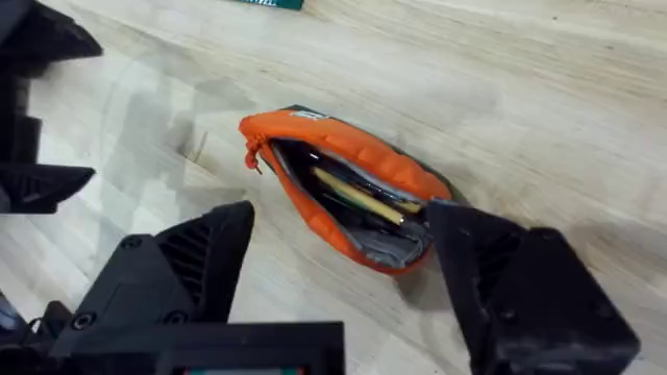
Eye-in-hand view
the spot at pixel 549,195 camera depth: 32.7 cm
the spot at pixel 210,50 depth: 52.8 cm
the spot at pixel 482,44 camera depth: 37.0 cm
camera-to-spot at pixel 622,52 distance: 31.9 cm
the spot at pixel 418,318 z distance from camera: 35.9 cm
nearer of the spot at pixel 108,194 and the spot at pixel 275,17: The spot at pixel 275,17
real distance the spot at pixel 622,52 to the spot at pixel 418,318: 29.1 cm
